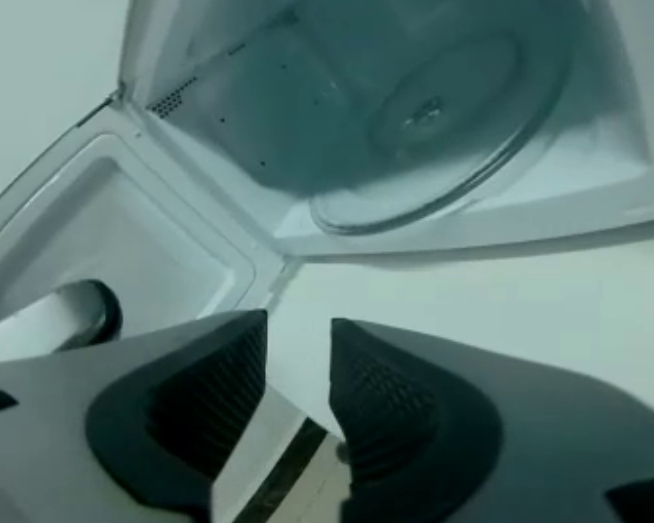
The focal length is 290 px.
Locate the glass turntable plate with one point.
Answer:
(438, 135)

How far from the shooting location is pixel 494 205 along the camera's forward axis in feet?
0.451

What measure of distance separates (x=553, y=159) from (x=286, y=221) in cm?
23.3

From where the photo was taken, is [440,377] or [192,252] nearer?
[440,377]

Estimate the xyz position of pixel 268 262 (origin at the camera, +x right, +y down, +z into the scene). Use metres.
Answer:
(-0.058, 0.002, 0.296)

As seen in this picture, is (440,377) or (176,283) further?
(176,283)

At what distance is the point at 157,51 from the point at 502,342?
26.1cm

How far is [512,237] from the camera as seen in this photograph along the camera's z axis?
0.149 m

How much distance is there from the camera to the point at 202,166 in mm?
245

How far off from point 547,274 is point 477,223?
1.97 inches

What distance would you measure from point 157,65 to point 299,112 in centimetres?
20.5

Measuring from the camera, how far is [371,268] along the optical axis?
0.831 ft

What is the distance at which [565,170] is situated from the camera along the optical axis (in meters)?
0.113

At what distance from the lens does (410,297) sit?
0.210 meters

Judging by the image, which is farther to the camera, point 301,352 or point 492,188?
point 301,352

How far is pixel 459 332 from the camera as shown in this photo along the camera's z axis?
171 mm

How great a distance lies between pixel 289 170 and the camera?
0.310 meters

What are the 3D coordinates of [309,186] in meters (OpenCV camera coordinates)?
(-0.019, -0.081, 0.315)
